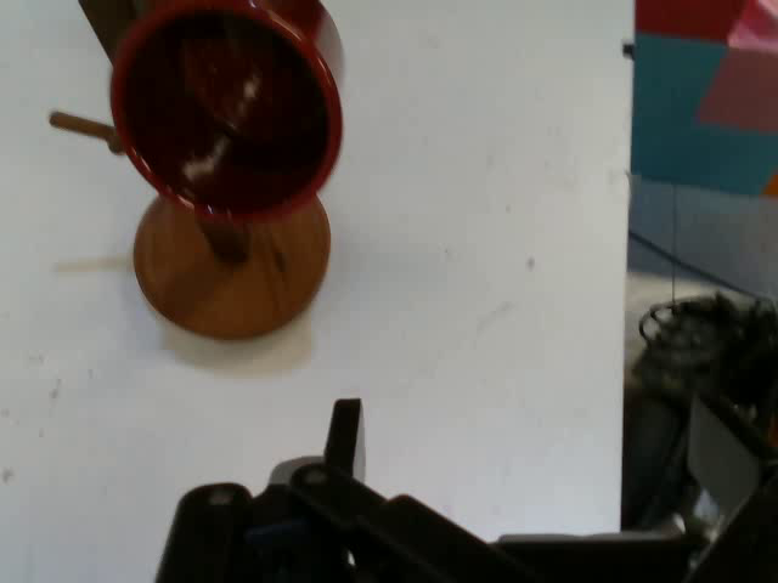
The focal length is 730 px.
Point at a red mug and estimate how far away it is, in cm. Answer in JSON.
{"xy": [225, 100], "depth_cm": 38.6}
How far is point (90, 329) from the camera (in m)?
0.544
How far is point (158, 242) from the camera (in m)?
0.551
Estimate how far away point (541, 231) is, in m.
0.560
